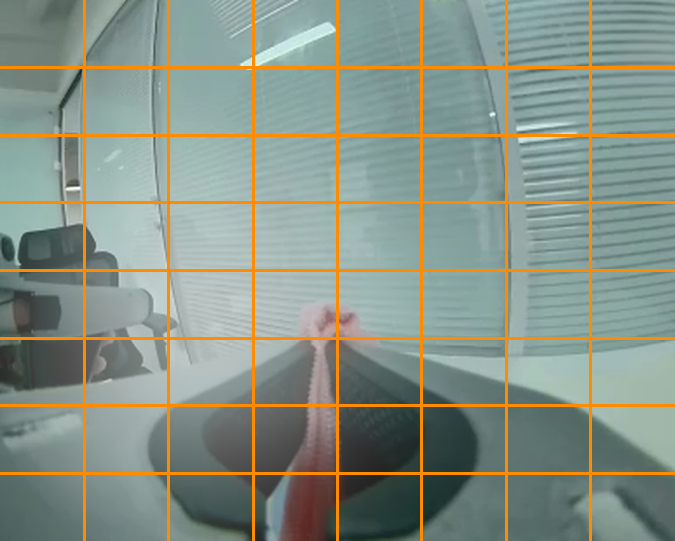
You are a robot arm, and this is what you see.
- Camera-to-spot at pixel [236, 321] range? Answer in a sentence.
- Its depth is about 851 mm.
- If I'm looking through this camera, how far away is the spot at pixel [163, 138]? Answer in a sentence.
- That's 779 mm.
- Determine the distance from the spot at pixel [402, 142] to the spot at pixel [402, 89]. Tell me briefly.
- Around 112 mm, point to point.
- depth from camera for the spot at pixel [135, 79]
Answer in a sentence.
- The spot at pixel [135, 79] sits about 789 mm away.
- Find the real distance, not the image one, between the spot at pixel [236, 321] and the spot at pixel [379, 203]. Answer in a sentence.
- It's about 611 mm.
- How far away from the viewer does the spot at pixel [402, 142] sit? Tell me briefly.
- 482 mm, roughly.
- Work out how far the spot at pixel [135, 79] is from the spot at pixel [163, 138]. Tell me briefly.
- Looks like 445 mm.
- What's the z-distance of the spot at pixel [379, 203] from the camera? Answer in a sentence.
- It's about 542 mm away.
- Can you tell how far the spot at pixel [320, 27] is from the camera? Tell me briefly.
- Approximately 456 mm.
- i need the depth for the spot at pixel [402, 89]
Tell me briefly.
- Roughly 445 mm.
